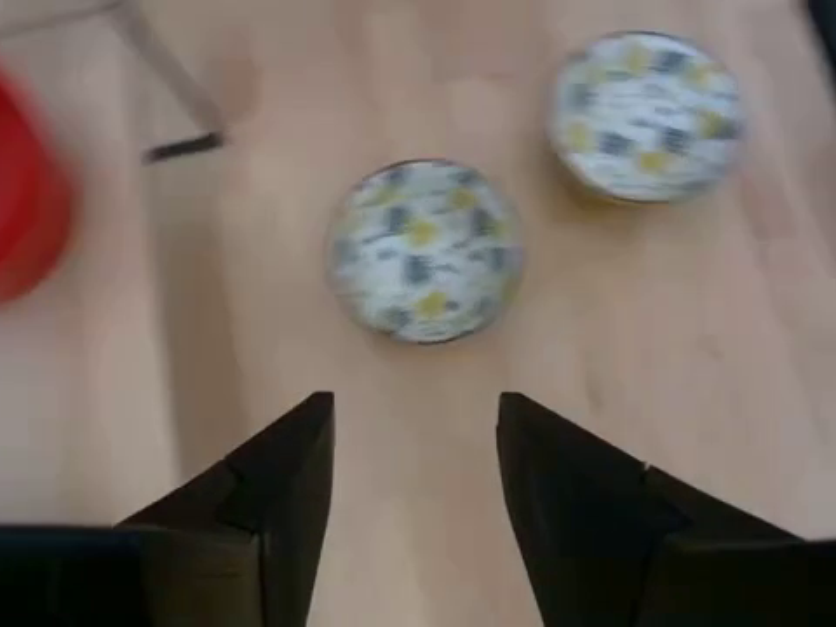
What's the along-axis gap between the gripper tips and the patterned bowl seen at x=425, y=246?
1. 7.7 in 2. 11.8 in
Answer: 2.
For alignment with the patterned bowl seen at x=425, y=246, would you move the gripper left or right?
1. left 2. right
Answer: 2.
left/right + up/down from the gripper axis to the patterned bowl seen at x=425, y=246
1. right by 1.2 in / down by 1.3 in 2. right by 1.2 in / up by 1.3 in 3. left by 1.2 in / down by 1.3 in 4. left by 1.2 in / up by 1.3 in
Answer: 1.
